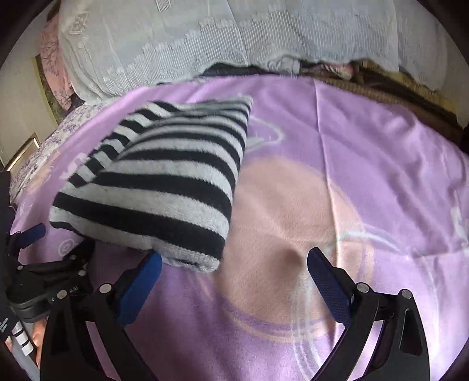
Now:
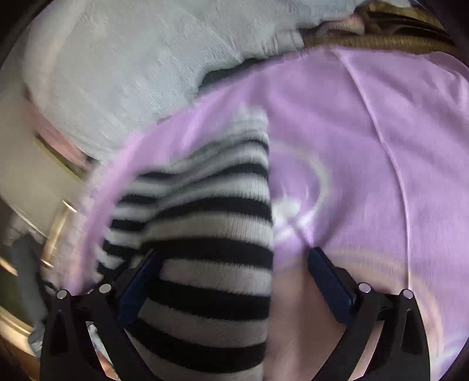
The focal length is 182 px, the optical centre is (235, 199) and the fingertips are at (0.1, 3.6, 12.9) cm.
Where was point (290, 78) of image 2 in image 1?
[278, 87]
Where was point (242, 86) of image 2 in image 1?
[244, 82]
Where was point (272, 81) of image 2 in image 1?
[266, 85]
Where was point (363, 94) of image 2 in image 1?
[319, 108]
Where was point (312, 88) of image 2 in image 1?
[290, 96]
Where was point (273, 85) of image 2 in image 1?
[266, 88]
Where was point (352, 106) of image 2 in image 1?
[309, 111]
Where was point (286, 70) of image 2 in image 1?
[278, 82]
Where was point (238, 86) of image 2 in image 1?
[241, 81]
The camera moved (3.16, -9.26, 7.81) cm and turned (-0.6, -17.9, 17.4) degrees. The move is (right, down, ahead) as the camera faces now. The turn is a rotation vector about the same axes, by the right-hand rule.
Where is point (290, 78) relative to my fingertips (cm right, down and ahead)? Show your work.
Match in image 1: (278, 87)
Lens distortion: too large to triangulate
Estimated depth ≈ 17.9 cm
Right of the camera ≈ 6.7 cm
Down from the camera ≈ -14.8 cm
From the fingertips = (right, down, depth) − fingertips = (6.7, -14.8, 17.9) − (0.1, 3.6, 12.9) = (6.6, -18.4, 5.0) cm
Is that point where the fingertips would close? no
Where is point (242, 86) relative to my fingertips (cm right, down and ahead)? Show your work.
Match in image 1: (244, 82)
Lens distortion: too large to triangulate
Estimated depth ≈ 23.5 cm
Right of the camera ≈ 1.1 cm
Down from the camera ≈ -16.9 cm
From the fingertips = (right, down, depth) − fingertips = (1.1, -16.9, 23.5) − (0.1, 3.6, 12.9) = (1.0, -20.5, 10.6) cm
Is that point where the fingertips would close? no
